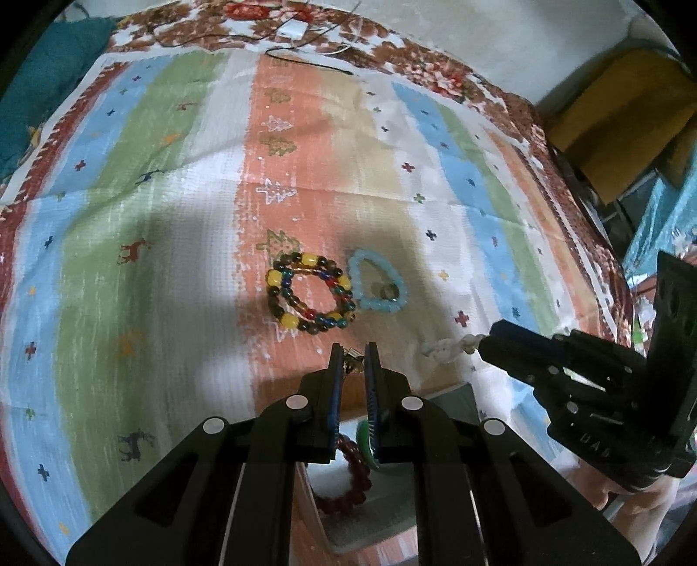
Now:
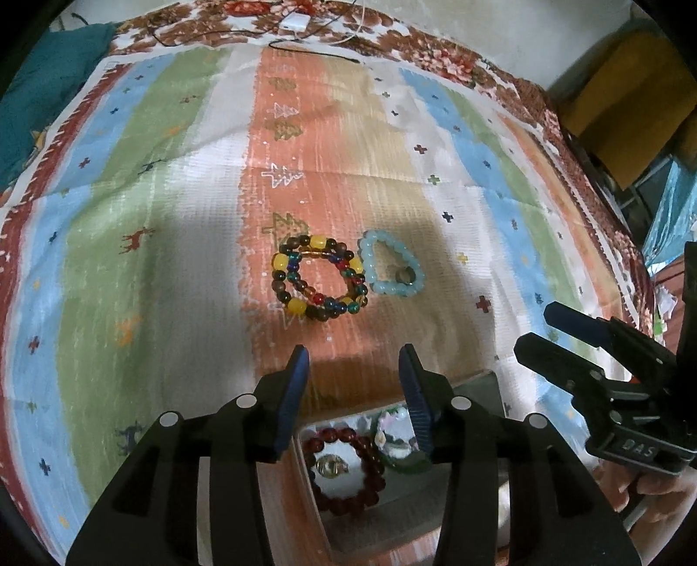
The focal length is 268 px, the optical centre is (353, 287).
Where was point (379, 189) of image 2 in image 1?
[367, 208]
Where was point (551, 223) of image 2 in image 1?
[532, 239]
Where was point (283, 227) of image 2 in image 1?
[277, 243]
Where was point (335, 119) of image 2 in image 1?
[328, 135]
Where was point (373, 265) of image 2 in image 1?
[361, 282]
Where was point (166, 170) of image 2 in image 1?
[164, 181]
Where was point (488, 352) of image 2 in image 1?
[465, 364]
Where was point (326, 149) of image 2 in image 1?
[318, 166]
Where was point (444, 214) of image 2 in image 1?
[428, 233]
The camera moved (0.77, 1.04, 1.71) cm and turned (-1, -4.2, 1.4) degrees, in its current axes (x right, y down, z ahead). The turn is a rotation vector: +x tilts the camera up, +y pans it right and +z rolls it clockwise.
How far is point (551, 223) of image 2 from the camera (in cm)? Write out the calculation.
Same point in image 1: (532, 239)
Lens distortion: too large to triangulate
Estimated depth ≈ 42.5 cm
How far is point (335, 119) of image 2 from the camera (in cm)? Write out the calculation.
Same point in image 1: (328, 135)
Lens distortion: too large to triangulate
Estimated depth ≈ 30.5 cm
